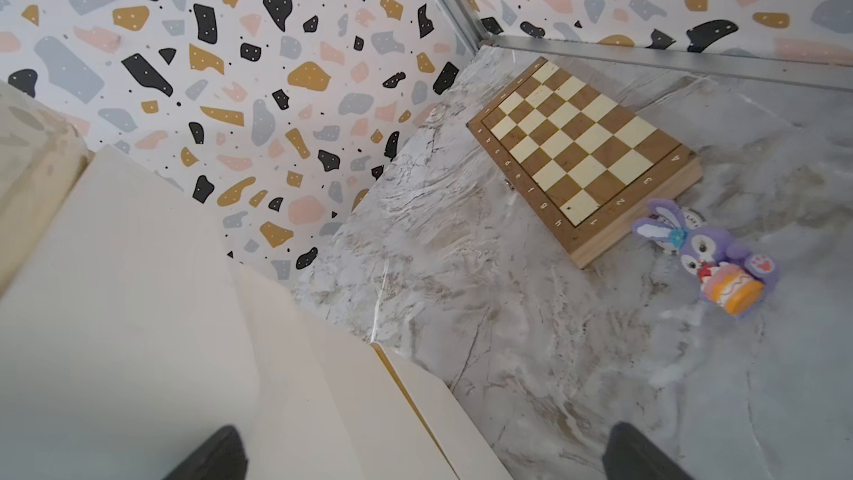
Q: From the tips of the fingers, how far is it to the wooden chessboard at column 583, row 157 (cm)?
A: 31.8 cm
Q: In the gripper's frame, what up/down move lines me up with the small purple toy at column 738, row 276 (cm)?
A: 4.0 cm down
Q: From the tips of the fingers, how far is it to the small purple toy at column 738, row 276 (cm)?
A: 23.6 cm
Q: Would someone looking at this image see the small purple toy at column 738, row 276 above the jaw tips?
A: yes
